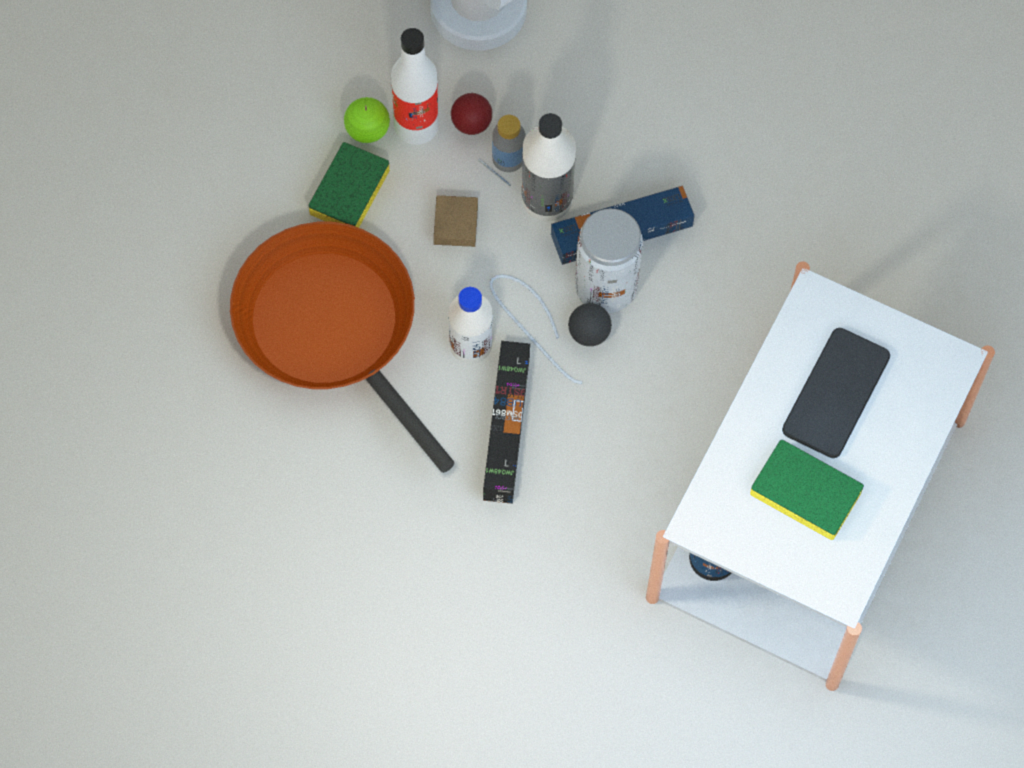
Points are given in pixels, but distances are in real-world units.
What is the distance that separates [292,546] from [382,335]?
0.311 meters

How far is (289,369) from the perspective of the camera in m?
3.568

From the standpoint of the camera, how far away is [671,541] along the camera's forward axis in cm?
324.9

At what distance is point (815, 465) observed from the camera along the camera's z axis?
10.691 feet

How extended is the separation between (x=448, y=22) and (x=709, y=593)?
0.875m

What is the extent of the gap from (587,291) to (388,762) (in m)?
0.664

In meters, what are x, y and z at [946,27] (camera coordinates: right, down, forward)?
(0.598, -0.491, 3.784)

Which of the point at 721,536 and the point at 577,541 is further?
the point at 577,541

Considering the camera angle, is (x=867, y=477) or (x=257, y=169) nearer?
(x=867, y=477)

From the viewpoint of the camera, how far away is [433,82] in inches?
141.00

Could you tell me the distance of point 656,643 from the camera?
3.430 metres

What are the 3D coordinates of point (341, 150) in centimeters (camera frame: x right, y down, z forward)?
(-22.8, -31.2, 366.9)

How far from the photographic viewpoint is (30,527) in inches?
137.13

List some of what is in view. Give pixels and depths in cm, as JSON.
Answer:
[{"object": "sponge", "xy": [806, 489], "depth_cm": 324.6}, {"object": "ball", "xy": [471, 113], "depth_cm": 366.3}]

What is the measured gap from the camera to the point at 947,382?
10.926ft

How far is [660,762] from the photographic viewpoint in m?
3.370

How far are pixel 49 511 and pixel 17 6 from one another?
0.747m

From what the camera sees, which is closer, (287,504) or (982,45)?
(287,504)
